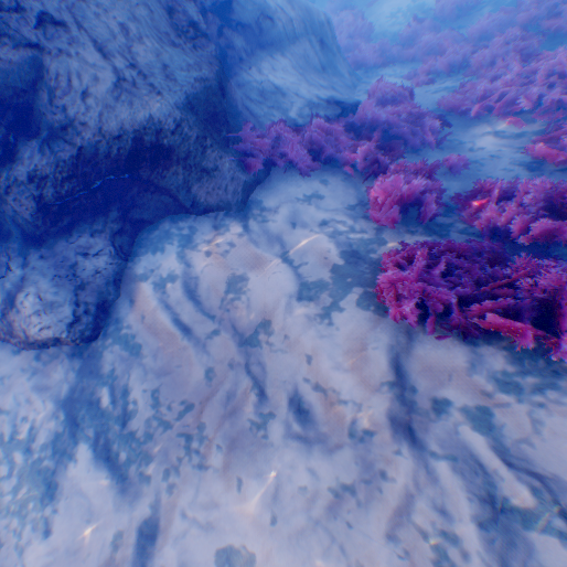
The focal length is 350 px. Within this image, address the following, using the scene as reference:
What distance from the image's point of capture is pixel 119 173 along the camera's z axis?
16.2 ft

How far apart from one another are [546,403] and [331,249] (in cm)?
271

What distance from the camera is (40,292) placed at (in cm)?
480

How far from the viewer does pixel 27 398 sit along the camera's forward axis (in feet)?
16.1

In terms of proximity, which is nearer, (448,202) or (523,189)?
(523,189)

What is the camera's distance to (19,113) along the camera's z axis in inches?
171

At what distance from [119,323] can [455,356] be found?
14.2ft

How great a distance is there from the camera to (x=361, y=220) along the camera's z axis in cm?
507

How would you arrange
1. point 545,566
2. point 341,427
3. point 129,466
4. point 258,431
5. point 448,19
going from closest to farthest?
point 545,566, point 341,427, point 258,431, point 129,466, point 448,19

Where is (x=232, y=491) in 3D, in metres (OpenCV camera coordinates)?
(-0.50, 1.96, 3.41)

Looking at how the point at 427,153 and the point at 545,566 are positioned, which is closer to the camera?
the point at 545,566

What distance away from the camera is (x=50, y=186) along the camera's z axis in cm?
446

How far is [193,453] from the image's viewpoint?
3756 mm

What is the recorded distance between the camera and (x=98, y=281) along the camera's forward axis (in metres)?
5.13

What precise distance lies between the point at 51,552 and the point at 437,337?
15.1 ft

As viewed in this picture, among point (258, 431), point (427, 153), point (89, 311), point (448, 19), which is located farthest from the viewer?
point (448, 19)

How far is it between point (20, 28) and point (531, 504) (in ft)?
22.3

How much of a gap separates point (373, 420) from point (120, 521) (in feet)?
9.10

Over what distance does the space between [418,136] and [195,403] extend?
580 cm

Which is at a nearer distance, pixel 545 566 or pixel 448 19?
pixel 545 566

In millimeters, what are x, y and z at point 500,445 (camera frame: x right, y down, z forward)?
(1689, 1259, 2938)

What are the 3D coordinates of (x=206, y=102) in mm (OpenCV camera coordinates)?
(-1115, -2626, 4927)

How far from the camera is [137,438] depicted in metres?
4.10
